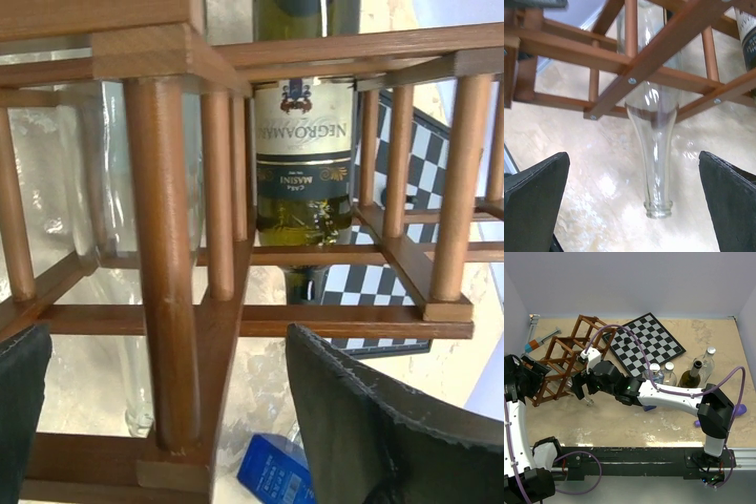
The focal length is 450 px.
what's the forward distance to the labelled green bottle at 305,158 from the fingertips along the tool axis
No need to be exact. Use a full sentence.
Looking down the gripper's axis, the fingertips are behind the labelled green bottle at 305,158 by 7 in.

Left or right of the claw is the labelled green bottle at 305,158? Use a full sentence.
To reach the labelled green bottle at 305,158, the hand has to go right.

